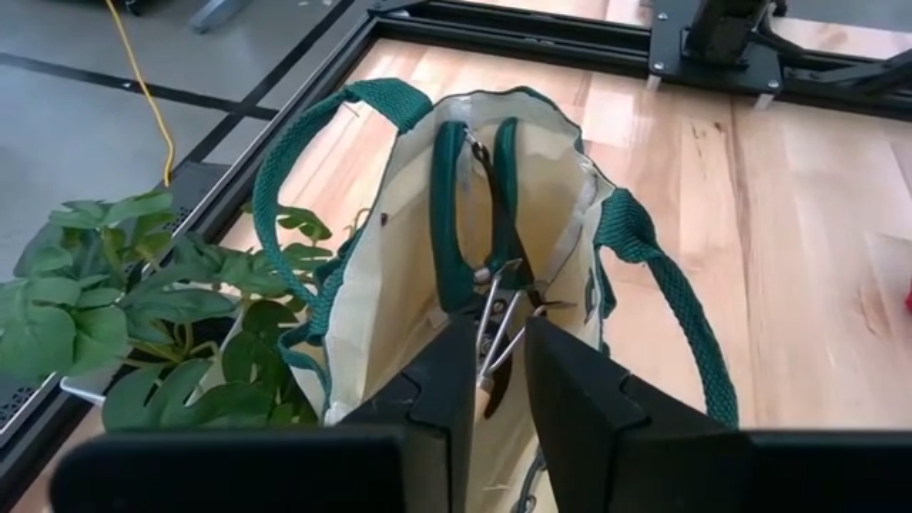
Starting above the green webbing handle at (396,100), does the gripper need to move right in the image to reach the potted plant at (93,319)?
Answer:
no
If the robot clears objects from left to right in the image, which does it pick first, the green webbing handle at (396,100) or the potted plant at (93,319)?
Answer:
the potted plant
